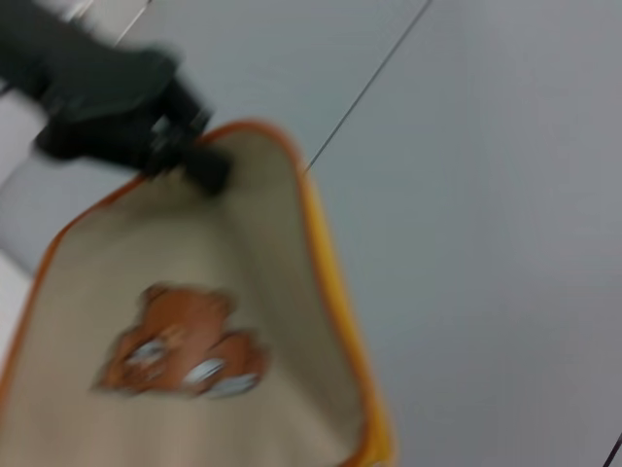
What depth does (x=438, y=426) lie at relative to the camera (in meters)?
0.58

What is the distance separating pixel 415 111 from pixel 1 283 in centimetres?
54.3

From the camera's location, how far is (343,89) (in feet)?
2.44

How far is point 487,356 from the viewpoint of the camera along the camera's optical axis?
59.0 centimetres

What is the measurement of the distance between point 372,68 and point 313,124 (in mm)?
101

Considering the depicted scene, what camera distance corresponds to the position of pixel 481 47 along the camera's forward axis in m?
0.70

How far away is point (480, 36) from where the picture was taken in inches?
27.83

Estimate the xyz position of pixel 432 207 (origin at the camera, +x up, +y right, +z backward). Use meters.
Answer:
(0.030, 0.129, -0.658)

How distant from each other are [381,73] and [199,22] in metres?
0.30

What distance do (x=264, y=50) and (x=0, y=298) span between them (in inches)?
18.06

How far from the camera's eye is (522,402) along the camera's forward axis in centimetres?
56.7

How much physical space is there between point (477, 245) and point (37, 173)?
2.056ft

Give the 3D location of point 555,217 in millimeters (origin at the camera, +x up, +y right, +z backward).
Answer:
(18, 246, -614)

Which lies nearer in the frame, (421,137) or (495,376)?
(495,376)

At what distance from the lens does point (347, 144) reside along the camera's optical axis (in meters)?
0.72

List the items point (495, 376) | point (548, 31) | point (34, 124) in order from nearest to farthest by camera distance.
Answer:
point (495, 376) < point (548, 31) < point (34, 124)

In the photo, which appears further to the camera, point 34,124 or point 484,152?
point 34,124

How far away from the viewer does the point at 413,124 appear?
2.288ft

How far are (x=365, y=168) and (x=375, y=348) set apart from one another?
0.698 feet

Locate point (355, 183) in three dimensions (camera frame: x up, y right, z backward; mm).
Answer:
(61, 45, -697)

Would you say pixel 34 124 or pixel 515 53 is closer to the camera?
pixel 515 53

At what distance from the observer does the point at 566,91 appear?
2.146 ft

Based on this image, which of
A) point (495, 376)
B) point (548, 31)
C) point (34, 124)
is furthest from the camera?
point (34, 124)
